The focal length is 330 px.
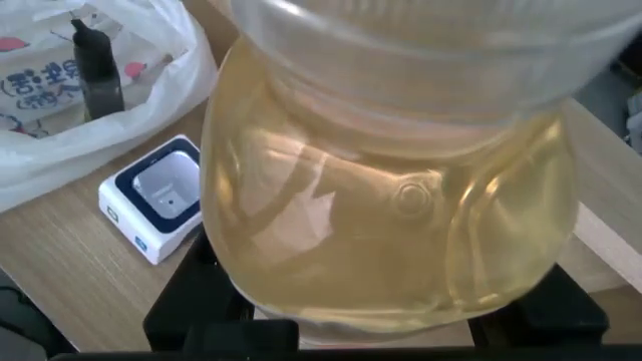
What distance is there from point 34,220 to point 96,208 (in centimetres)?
5.5

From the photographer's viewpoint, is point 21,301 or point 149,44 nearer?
point 21,301

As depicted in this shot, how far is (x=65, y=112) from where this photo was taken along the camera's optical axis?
404mm

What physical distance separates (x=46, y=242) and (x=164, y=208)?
0.410 ft

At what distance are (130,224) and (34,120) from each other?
193 mm

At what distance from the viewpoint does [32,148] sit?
29.7cm

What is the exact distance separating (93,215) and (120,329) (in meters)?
0.127

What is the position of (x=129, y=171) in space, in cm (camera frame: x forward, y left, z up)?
(34.2, 19.7, 0.9)

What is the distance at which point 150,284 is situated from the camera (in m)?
0.355

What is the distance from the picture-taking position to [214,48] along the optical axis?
55.5 centimetres

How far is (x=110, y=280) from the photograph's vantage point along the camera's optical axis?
341mm

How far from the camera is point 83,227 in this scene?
1.157 feet

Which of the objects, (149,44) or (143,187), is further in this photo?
(149,44)

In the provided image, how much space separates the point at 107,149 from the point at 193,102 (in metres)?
0.114

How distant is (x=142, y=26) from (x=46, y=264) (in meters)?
0.308

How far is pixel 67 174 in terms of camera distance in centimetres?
35.7

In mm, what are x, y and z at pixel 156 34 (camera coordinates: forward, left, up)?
(431, 213, 193)

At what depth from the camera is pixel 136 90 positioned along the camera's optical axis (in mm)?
438

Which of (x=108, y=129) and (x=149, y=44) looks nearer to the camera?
(x=108, y=129)

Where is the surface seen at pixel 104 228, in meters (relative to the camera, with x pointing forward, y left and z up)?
(0.360, 0.235, -0.053)

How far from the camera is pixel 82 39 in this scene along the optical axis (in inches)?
12.27
